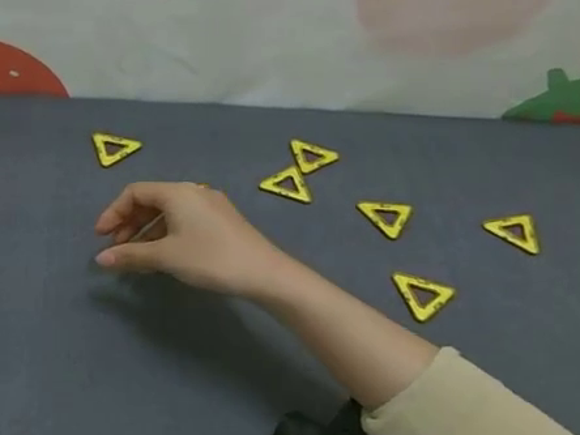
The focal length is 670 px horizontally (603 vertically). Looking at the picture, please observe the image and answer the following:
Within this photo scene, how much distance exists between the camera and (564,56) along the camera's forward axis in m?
0.67

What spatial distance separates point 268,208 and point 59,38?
0.25 m

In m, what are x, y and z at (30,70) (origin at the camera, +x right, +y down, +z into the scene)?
(-0.242, -0.152, 0.590)

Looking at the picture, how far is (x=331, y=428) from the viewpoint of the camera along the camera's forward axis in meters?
0.41

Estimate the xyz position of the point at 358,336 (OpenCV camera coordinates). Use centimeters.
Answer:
(3.4, 7.0, 38.7)

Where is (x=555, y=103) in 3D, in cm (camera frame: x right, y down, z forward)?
(25.7, -12.9, 72.7)

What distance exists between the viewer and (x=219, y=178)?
1.933 feet

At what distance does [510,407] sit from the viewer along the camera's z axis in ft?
1.20

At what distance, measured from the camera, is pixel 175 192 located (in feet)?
1.40

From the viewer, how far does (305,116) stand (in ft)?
2.22

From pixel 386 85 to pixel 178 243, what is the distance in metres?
0.35

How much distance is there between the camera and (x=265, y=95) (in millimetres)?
666

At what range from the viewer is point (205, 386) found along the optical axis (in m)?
0.46

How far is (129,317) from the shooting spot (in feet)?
1.59
